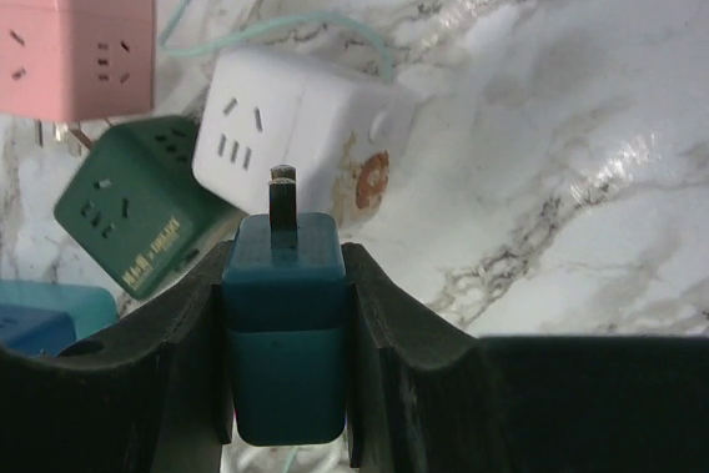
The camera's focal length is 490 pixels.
In a re-render with exponential distance fog, which would show stronger contrast, the plug seen at <282, 281> or the white adapter seen at <305, 112>? the plug
If the red cube adapter seen at <53, 41> and the plug seen at <282, 281> got mixed up and traded places, where would the red cube adapter seen at <53, 41> sit relative to the plug seen at <282, 281> afterward, left or right? right
Moving a pointer rightward across the image, is the plug seen at <282, 281> reached after the red cube adapter seen at <53, 41>? yes
Suppose the image is rotated 180 degrees. Which of the white adapter seen at <305, 112> or the red cube adapter seen at <53, 41> would end up nearer the top edge? the white adapter
If someone said the red cube adapter seen at <53, 41> is farther from the camera than the plug seen at <282, 281>, would they be wrong or right? right
